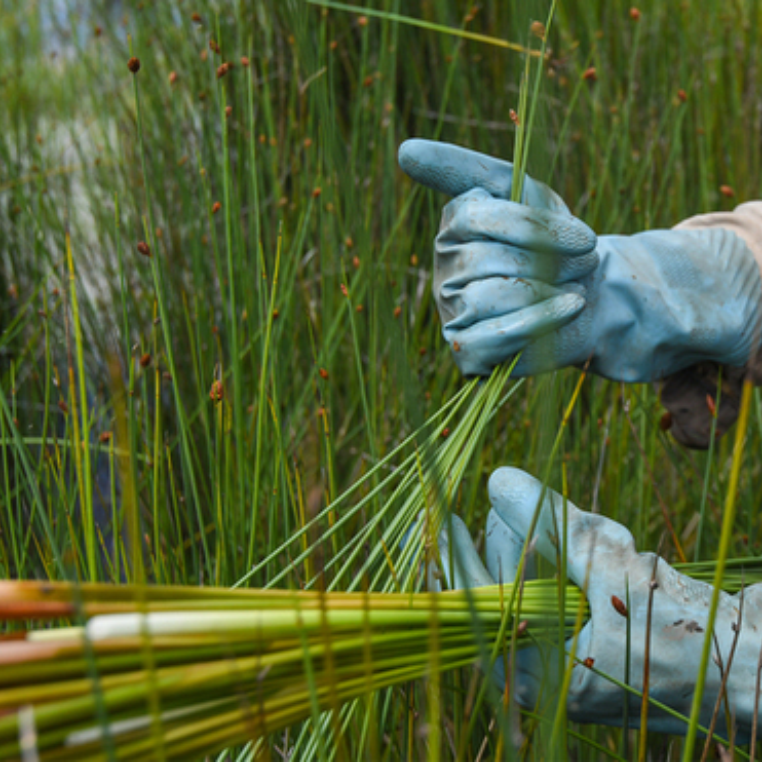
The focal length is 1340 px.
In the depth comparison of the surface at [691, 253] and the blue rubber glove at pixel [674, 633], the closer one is the blue rubber glove at pixel [674, 633].
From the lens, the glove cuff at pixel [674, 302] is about 818 millimeters away.
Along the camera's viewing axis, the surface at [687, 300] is 822 millimeters out.
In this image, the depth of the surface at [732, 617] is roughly 695 millimeters.
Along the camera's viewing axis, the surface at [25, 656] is 457 millimeters out.
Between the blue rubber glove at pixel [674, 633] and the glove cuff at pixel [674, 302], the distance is 226 millimeters.
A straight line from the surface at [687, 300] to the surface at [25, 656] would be 501 millimeters long.
